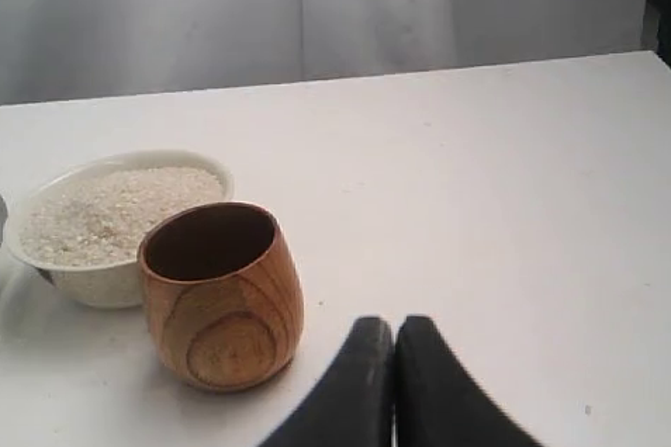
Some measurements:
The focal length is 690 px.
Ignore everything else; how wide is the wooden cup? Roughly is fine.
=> Around 7 centimetres, I'd say.
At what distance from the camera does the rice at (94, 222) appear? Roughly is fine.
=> 37 centimetres or so.
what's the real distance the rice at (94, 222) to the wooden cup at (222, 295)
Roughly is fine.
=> About 11 centimetres.
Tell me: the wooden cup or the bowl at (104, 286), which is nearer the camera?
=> Pretty sure it's the wooden cup.
